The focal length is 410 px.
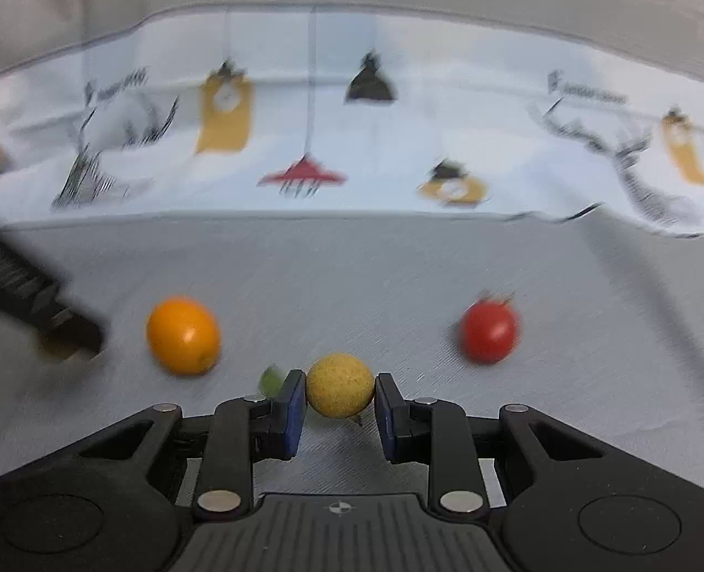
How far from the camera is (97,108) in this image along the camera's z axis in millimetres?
416

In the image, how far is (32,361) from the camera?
0.616ft

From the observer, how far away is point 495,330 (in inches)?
7.63

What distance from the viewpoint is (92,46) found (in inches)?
15.01

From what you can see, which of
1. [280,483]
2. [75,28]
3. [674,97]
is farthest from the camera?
[674,97]

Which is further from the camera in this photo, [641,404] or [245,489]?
[641,404]

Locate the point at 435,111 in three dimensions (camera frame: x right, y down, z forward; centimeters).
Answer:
(9.8, -20.3, 44.4)

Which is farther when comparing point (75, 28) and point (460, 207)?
point (75, 28)

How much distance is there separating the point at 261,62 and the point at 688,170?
0.58 metres

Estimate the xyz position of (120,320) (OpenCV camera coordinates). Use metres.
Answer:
(-0.140, 0.021, 0.220)

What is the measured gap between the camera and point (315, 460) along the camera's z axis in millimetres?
155

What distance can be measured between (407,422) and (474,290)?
0.528ft

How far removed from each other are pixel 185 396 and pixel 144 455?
0.395ft

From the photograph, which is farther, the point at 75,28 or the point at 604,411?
the point at 75,28

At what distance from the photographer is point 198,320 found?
0.19 metres

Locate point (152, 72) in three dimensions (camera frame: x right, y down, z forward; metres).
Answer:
(-0.230, -0.248, 0.391)

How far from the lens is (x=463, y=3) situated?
0.41 meters

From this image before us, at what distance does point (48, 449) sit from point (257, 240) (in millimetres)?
201

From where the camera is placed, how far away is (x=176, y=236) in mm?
299

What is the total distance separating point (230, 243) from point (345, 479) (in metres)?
0.20

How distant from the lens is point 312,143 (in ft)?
1.38

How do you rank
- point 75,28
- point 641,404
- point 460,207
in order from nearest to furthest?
point 641,404, point 460,207, point 75,28

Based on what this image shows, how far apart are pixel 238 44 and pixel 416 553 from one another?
490 mm
